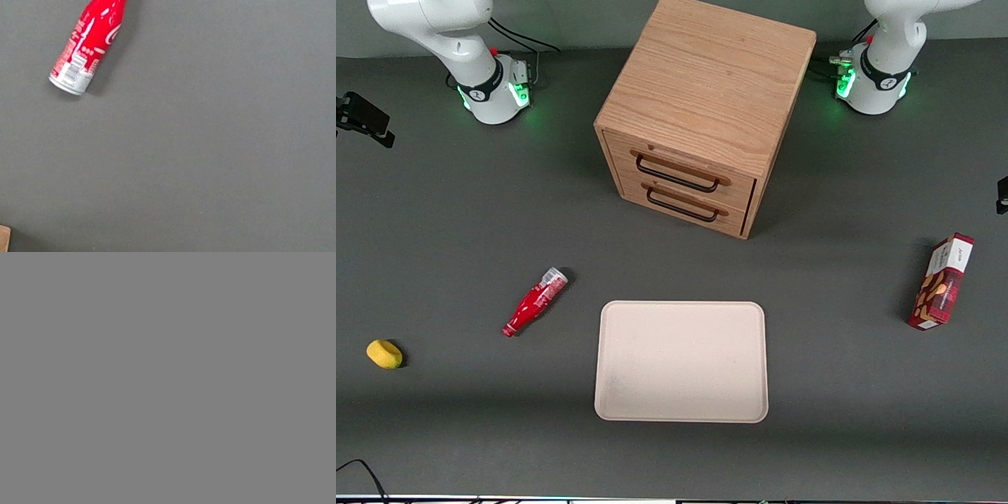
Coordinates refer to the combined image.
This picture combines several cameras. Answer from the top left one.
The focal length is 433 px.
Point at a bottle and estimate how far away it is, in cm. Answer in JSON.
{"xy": [94, 27], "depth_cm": 56.7}
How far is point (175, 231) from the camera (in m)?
0.674
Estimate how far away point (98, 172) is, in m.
0.657
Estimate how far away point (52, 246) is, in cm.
68.2
